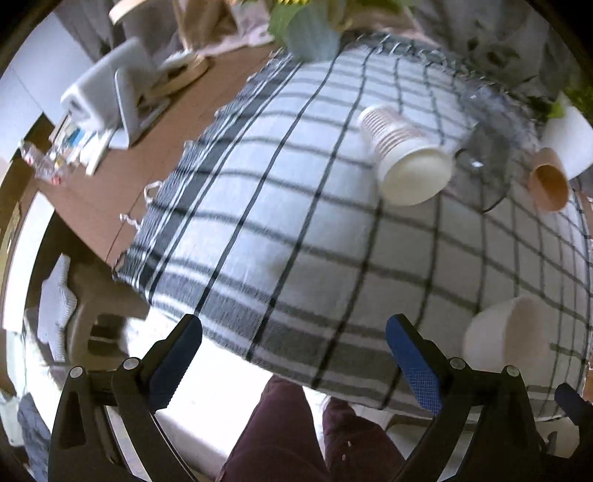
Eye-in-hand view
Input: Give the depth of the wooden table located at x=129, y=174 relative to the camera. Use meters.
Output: 0.28m
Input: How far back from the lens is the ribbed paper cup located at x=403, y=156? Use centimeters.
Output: 14cm
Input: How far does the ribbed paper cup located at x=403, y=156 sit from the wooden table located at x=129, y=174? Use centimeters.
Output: 37cm
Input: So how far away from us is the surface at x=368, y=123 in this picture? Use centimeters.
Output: 19cm
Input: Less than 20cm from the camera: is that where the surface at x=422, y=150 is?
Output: Yes
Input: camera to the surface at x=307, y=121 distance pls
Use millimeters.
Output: 251mm
